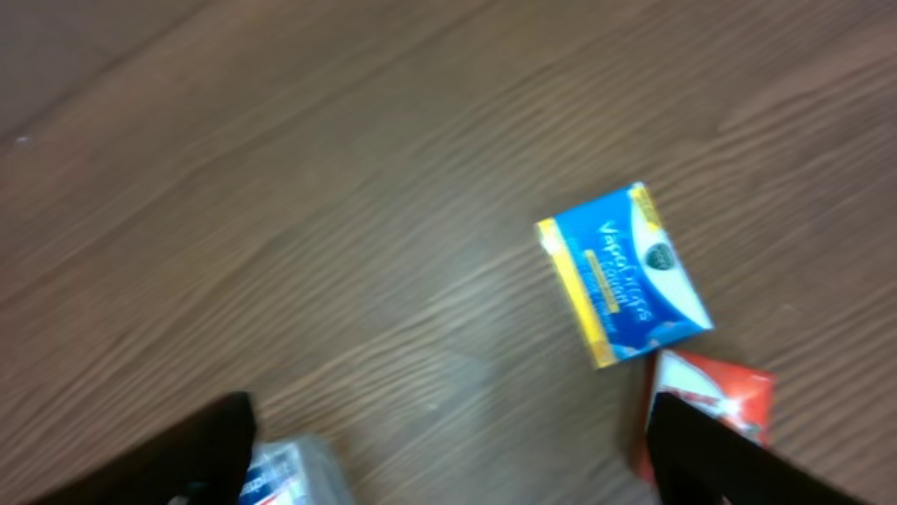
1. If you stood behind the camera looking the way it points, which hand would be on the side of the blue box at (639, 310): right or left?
Right.
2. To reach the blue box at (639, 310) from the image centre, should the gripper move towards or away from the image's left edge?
Away from.
